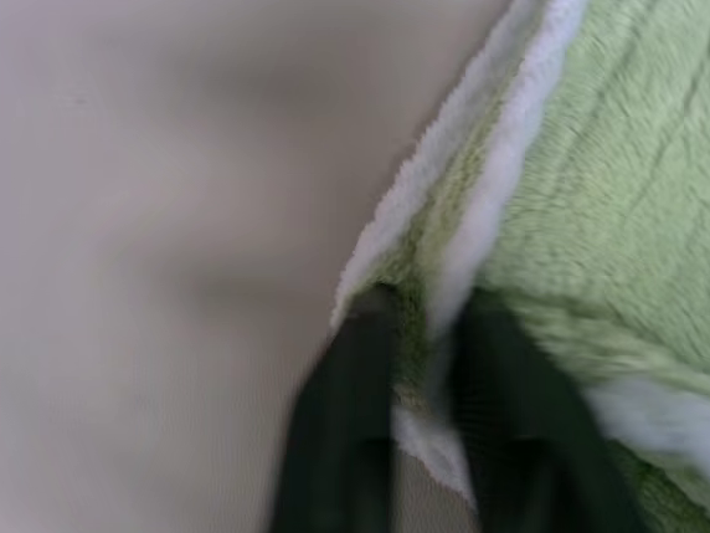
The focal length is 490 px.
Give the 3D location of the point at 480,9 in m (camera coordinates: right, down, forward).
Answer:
(0.026, -0.052, 0.098)

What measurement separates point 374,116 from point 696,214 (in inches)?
2.51

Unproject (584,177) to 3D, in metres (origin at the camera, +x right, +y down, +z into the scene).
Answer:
(0.041, -0.016, 0.087)

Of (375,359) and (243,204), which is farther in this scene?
(243,204)

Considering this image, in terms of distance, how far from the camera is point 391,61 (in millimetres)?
102

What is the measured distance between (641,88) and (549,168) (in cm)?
2.3

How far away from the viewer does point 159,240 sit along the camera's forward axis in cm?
11.3

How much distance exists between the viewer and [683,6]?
0.283 feet

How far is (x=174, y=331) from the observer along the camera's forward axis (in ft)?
0.356

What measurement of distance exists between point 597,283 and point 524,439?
1.41 inches

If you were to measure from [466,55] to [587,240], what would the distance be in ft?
0.145

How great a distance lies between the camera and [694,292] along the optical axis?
83 millimetres

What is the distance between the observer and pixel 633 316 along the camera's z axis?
0.269 ft

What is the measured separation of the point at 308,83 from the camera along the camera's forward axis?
107mm

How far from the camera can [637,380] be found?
0.075 metres

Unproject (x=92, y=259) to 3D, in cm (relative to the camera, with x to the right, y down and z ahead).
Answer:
(-6.2, -0.2, 11.6)

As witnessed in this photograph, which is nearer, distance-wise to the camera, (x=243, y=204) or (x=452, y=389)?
(x=452, y=389)

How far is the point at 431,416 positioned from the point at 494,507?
0.063ft

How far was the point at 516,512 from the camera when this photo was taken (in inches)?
2.47

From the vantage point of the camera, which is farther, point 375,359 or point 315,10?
point 315,10
